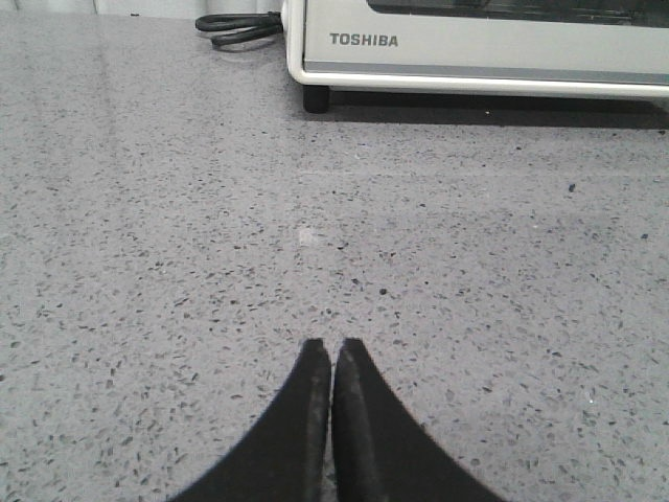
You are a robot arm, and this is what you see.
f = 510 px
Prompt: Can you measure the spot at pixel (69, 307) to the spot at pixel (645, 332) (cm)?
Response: 21.2 cm.

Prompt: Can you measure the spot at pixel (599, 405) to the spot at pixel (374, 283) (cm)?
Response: 8.7 cm.

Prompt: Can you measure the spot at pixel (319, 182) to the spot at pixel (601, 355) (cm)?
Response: 15.3 cm.

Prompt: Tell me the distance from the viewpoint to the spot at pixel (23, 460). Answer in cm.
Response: 14.1 cm.

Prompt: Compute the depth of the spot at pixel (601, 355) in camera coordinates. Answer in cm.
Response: 18.3 cm.

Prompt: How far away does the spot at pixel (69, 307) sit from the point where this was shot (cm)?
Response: 18.9 cm.

